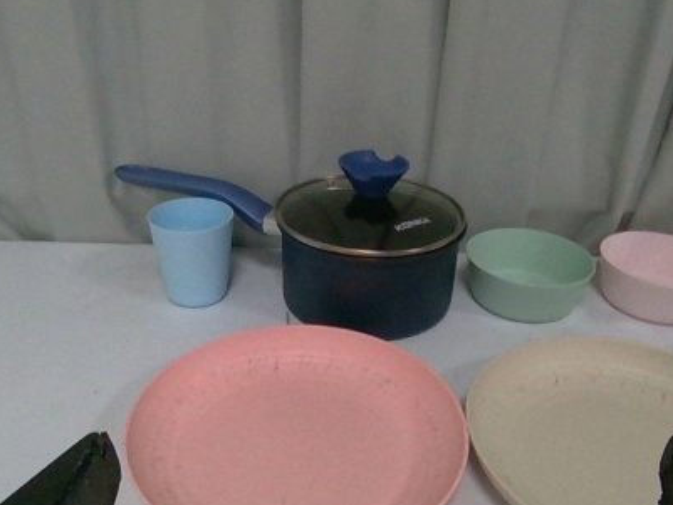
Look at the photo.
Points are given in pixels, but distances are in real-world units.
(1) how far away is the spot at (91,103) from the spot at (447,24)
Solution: around 32.8cm
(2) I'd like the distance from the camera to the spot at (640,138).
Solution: around 65.1cm
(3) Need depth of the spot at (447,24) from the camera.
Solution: around 59.5cm
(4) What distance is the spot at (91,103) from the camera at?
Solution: around 62.0cm
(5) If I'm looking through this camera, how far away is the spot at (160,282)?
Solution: around 65.9cm
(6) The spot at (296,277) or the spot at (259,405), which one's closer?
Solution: the spot at (259,405)
